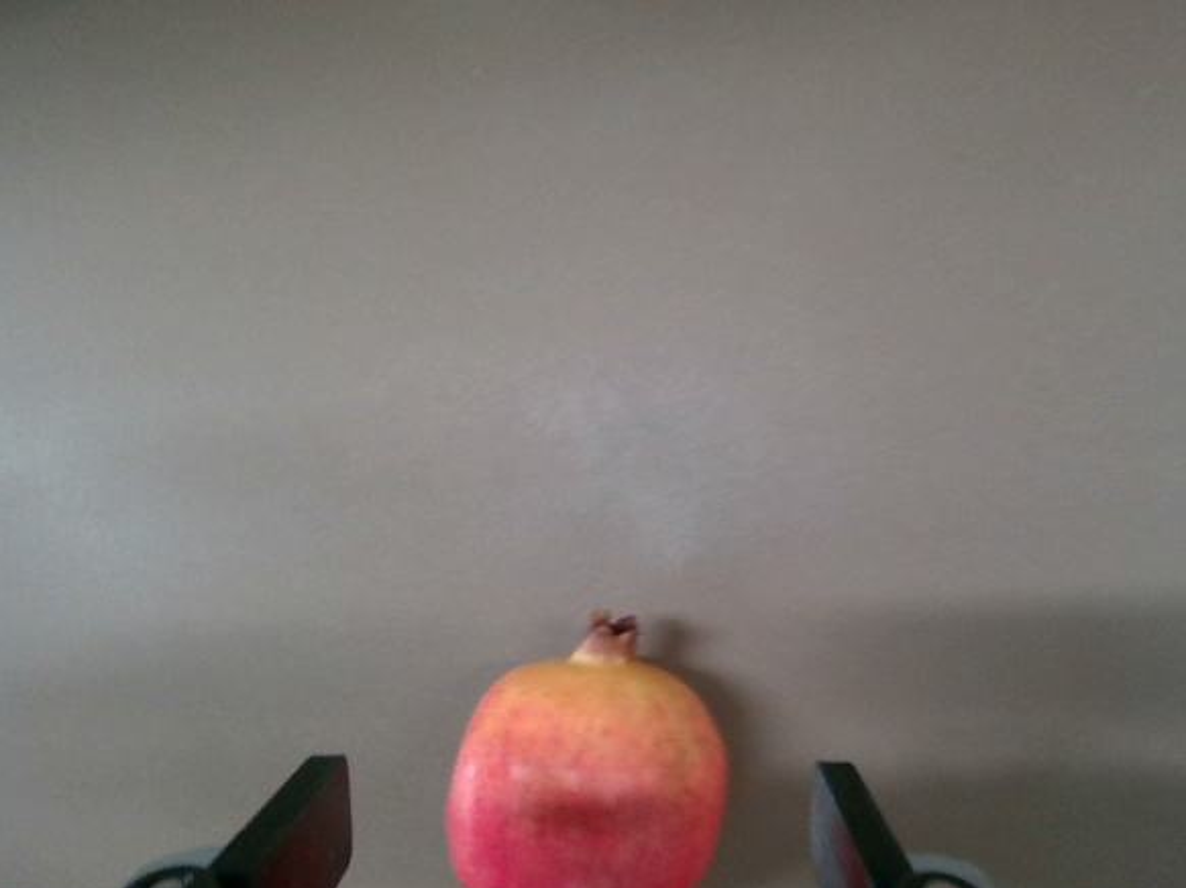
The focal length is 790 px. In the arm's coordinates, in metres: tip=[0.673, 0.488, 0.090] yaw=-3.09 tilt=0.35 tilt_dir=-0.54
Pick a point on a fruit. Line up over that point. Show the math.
Fruit: at (587, 801)
Going straight down, the gripper lands at: (632, 744)
Offset right in the picture ≈ -0.010 m
Offset up in the picture ≈ -0.013 m
Picture right, in the arm's axes = (cos(yaw), sin(yaw)) = (cos(-3.09), sin(-3.09)) = (-0.999, -0.052)
Picture up, in the arm's axes = (-sin(yaw), cos(yaw)) = (0.052, -0.999)
Move = offset right × picture right + offset up × picture up = -0.010 × (-0.999, -0.052) + (-0.013) × (0.052, -0.999) = (0.009, 0.014) m
Target = tip + move = (0.673, 0.488) + (0.009, 0.014) = (0.682, 0.502) m
Distance to move = √(0.009² + 0.014²) = 0.017 m
Lined up before the move (within 0.02 m)? 0.017 < 0.02, so yes
